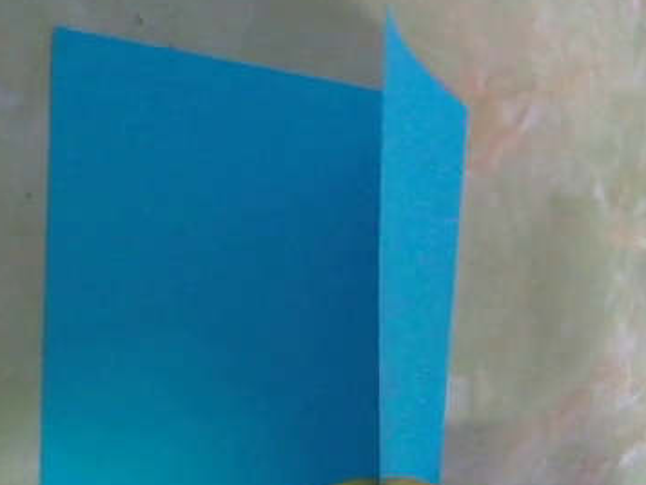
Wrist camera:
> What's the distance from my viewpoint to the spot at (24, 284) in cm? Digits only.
10.6
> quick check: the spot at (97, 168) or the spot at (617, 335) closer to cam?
spot at (97, 168)
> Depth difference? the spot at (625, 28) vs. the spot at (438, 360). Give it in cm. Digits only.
4.9
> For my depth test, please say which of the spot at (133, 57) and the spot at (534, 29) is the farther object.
spot at (534, 29)
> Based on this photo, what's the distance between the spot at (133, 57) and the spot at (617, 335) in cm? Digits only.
19.7
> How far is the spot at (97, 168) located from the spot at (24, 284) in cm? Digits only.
2.0
